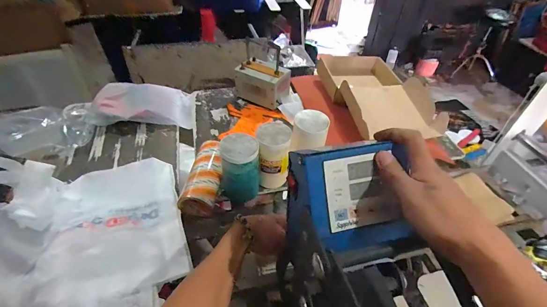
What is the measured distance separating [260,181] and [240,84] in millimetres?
450

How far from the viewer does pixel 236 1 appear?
186.9cm

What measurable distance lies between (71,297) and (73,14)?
1685mm

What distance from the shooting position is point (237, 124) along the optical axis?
969 millimetres

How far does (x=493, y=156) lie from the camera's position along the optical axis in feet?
3.402

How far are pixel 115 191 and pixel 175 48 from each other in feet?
3.438

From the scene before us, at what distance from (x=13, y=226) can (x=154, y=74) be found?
3.670 ft

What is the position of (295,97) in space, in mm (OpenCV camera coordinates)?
(84, -217, 1108)

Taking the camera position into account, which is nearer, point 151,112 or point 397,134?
point 397,134

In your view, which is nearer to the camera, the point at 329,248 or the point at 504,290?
the point at 504,290

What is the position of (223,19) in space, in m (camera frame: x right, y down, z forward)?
(-0.339, -0.903, 1.942)

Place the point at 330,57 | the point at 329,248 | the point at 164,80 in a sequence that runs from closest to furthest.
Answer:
1. the point at 329,248
2. the point at 330,57
3. the point at 164,80

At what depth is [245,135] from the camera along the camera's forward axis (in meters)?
0.706

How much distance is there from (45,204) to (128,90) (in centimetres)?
43.8

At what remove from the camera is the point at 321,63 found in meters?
1.137

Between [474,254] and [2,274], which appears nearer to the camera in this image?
[474,254]

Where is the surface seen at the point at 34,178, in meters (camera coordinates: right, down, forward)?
(-0.506, 0.053, 0.611)

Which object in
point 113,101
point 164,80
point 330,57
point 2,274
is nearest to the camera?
point 2,274

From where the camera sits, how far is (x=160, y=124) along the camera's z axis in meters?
0.983

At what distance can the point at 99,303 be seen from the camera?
0.552m

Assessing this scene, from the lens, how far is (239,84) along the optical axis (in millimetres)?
1083

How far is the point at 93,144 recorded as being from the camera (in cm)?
90.0

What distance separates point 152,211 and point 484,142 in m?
1.439
